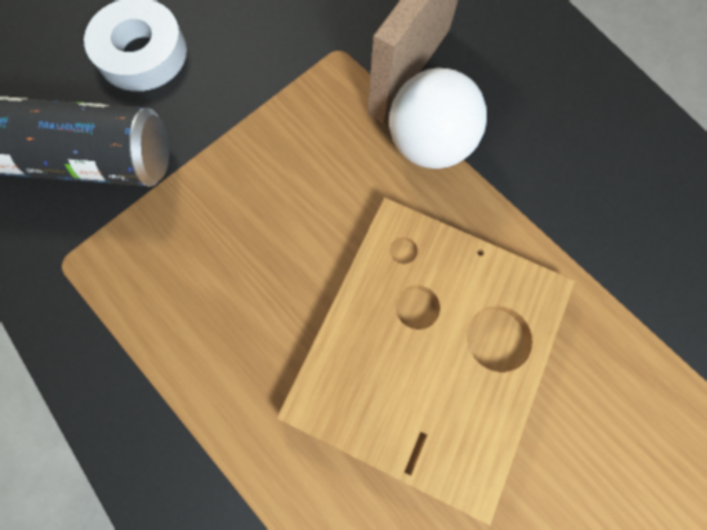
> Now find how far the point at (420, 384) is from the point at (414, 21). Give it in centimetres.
22.8
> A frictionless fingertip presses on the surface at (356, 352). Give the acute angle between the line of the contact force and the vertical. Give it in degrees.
0
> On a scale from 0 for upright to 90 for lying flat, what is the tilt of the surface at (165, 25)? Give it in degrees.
90
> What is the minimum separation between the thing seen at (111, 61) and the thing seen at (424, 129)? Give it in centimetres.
17.6
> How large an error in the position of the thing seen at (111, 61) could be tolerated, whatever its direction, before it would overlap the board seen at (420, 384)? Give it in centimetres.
20.0
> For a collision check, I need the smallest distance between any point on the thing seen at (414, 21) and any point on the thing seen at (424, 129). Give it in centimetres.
0.5
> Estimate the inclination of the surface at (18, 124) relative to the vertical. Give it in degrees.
81
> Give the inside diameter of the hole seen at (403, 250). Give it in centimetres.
1.9
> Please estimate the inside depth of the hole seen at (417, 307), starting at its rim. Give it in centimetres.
1.3
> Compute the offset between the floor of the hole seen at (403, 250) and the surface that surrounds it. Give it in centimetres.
0.6
